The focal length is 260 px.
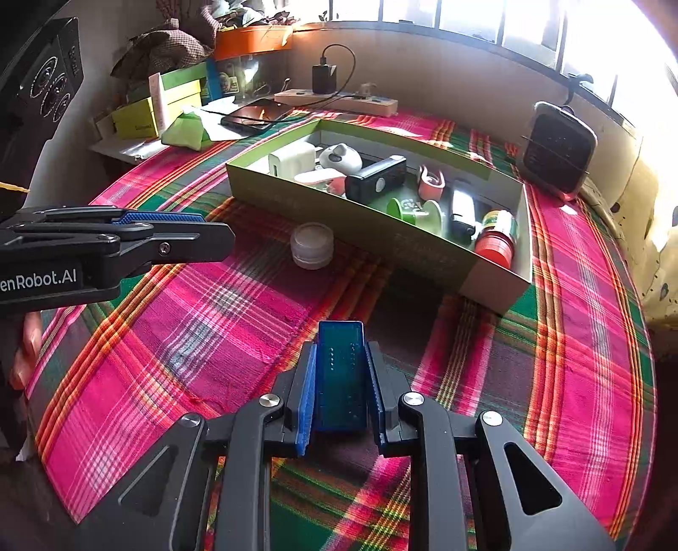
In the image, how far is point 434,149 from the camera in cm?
22.7

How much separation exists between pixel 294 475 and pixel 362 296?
10.6cm

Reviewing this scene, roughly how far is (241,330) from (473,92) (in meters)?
0.61

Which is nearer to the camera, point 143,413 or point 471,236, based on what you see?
point 143,413

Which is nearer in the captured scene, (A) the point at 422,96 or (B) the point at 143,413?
(B) the point at 143,413

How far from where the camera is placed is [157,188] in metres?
0.24

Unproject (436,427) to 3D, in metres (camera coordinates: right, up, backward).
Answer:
(0.028, -0.040, -0.062)

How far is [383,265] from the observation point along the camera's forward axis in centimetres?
17.0

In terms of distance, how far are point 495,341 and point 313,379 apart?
113 mm

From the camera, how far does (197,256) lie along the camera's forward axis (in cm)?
9.9

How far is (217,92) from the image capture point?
49.3 centimetres

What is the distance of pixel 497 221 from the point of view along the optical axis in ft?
0.52

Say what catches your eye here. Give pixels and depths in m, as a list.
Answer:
- small jar [312, 246]: 0.154 m
- blue block [341, 373]: 0.108 m
- crowded box [382, 237]: 0.160 m

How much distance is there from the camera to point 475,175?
22.0 centimetres

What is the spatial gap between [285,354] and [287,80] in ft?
1.89

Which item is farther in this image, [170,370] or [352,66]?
[352,66]

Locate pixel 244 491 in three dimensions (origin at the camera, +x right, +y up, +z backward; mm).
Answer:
(-20, -46, -41)

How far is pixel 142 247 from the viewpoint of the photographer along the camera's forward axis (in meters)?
0.07
